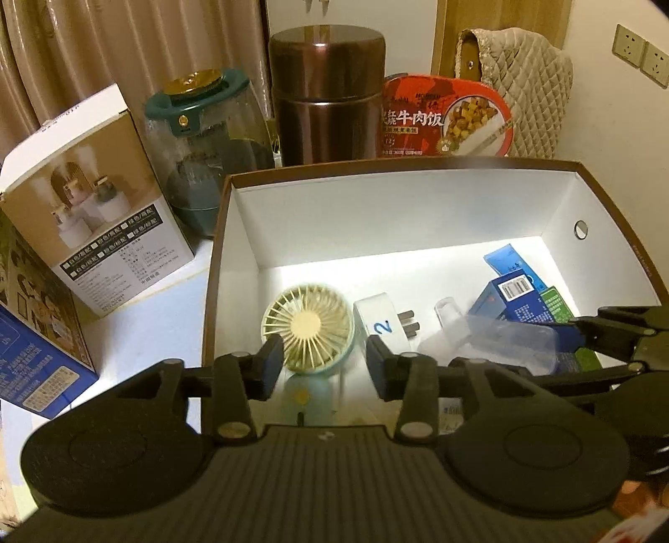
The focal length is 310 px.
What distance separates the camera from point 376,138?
304mm

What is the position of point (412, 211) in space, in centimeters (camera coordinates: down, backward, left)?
(-4.7, -26.3, -7.6)

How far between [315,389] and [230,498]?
0.20m

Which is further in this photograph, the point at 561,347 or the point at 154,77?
the point at 154,77

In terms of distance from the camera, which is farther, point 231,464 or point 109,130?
point 109,130

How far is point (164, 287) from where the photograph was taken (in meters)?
0.30

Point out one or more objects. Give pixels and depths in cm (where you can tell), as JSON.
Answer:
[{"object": "white plug adapter", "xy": [383, 324], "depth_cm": 21.4}, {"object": "mint handheld fan", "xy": [307, 328]}]

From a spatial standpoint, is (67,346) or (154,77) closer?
(67,346)

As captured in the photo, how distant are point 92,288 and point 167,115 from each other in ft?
0.59

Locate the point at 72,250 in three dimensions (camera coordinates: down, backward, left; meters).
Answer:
(-0.013, -0.205, 0.221)

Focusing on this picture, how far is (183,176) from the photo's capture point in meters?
0.25

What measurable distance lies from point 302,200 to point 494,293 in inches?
6.49

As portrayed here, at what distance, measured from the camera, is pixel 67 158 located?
15.9cm

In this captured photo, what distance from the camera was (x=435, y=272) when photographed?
297 mm

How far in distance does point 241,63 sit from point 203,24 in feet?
0.82

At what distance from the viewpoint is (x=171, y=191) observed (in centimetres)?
26.0

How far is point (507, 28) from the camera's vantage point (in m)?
0.38

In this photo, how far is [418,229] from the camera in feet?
0.93
